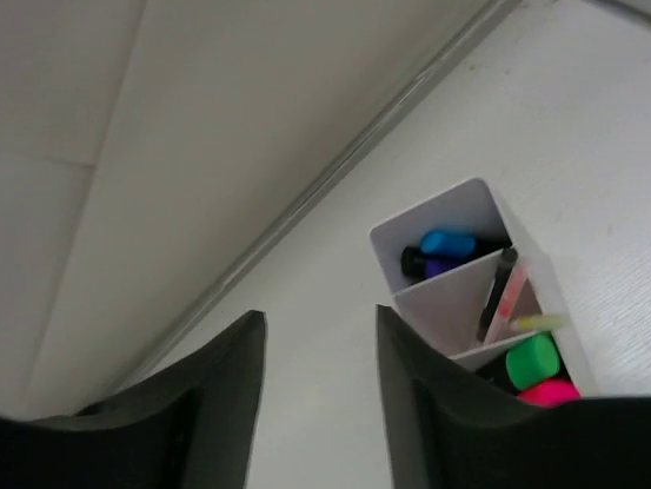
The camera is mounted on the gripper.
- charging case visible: No.
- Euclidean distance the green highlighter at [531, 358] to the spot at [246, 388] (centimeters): 22.9
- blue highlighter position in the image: [446, 243]
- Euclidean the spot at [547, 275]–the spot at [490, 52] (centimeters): 28.6
